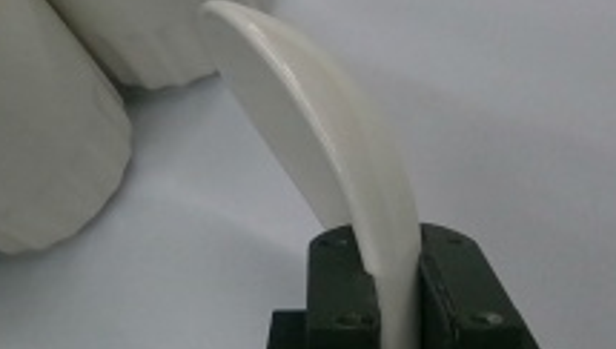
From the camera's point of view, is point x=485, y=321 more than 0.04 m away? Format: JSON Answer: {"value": true}
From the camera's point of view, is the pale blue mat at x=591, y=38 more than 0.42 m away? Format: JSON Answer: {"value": false}
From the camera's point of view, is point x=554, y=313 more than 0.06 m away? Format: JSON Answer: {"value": true}
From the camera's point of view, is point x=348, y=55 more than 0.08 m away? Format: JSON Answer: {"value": true}
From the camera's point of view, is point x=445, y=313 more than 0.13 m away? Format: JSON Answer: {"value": false}
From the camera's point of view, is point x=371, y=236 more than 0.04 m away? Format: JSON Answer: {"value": true}
